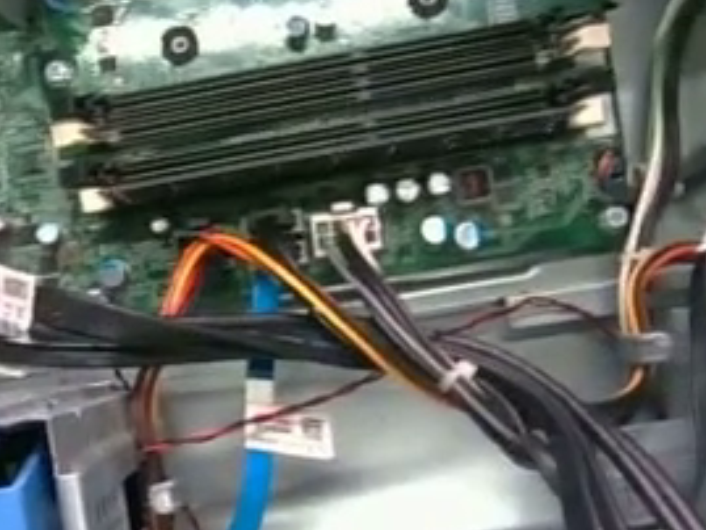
Point column 171, row 129 appears at a camera distance of 31.5 cm.
Relative to the camera, point column 510, row 334 is deeper than point column 111, row 394 by 7.9 cm.
distance from point column 171, row 129 to point column 111, row 394 is roughly 9.6 cm
Comparing how far point column 98, row 124 and point column 158, row 358 are from the camera, the nearer is point column 158, row 358.
The distance from the camera to point column 127, row 142 comes out to 31.4 cm.
Point column 98, row 124 and point column 127, row 142 are 1.1 cm apart.
